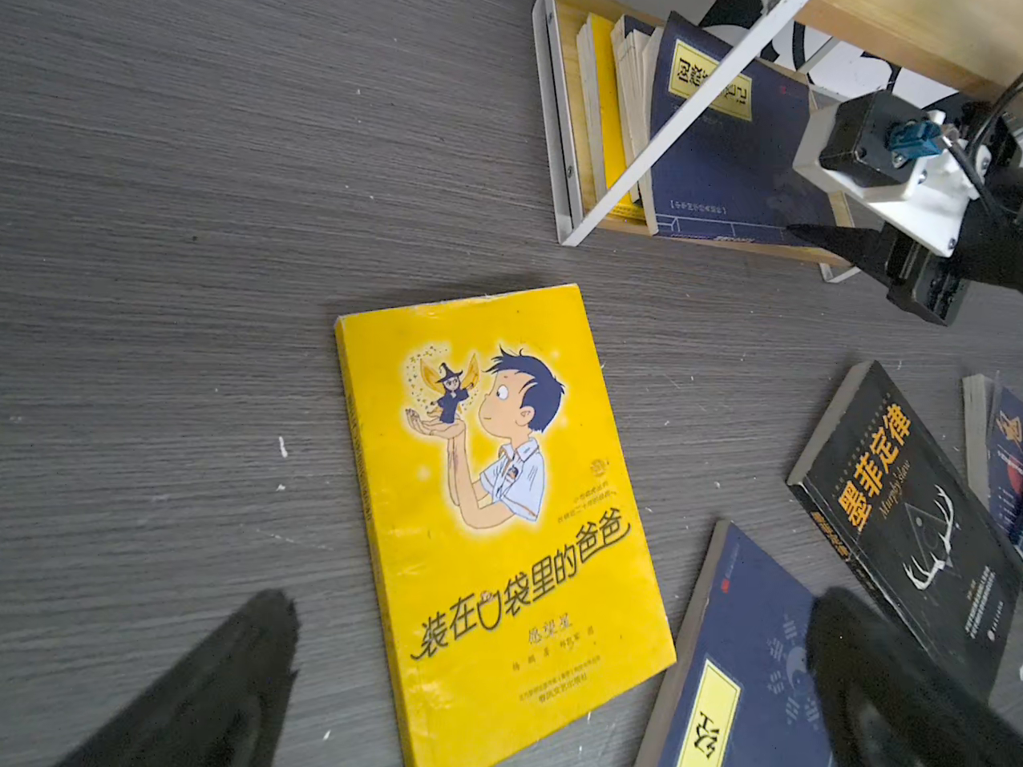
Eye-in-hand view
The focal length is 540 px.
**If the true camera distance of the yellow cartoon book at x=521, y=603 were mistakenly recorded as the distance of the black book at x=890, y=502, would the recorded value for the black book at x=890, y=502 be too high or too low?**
too low

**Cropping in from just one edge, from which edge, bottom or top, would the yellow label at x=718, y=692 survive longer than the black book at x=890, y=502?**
top

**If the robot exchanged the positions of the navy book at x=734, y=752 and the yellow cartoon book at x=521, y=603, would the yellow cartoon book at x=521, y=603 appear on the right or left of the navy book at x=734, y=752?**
right

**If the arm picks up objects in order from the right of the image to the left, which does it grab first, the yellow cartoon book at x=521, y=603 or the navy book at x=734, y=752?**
the navy book

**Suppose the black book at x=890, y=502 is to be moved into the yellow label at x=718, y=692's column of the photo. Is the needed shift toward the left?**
yes

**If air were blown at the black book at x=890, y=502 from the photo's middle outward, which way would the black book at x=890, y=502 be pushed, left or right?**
right

